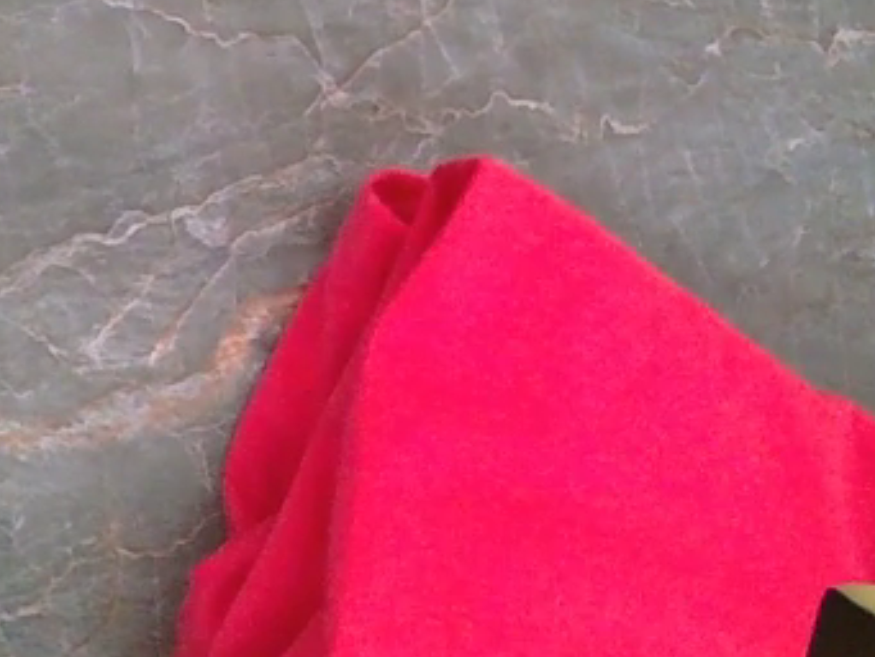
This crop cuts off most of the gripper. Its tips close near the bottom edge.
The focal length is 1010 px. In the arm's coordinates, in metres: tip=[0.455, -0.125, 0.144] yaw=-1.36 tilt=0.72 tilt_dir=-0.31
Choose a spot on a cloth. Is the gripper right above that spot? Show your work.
Cloth: at (545, 522)
Where the gripper would land: (70, 529)
Offset right in the image ≈ 0.091 m
Offset up in the image ≈ 0.000 m
Image right, in the arm's axes = (cos(yaw), sin(yaw)) = (cos(-1.36), sin(-1.36)) = (0.209, -0.978)
Image up, in the arm's axes = (-sin(yaw), cos(yaw)) = (0.978, 0.209)
Move = offset right × image right + offset up × image up = 0.091 × (0.209, -0.978) + 0.000 × (0.978, 0.209) = (0.019, -0.089) m
Target = tip + move = (0.455, -0.125) + (0.019, -0.089) = (0.474, -0.214) m
Distance to move = √(0.019² + (-0.089)²) = 0.091 m
Lined up (within 0.02 m)? 0.091 ≥ 0.02, so no
